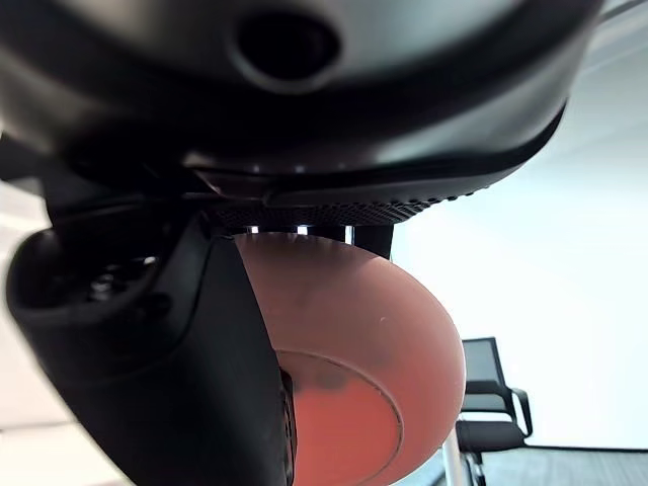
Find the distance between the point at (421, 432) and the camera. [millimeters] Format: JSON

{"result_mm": 121}

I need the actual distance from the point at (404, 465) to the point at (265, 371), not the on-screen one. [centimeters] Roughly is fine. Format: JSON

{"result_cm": 9}

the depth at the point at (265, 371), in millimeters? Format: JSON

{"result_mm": 77}

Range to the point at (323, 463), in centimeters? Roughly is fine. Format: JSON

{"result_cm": 12}

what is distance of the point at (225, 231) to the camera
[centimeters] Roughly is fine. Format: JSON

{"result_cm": 6}

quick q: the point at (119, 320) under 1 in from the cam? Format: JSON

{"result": false}

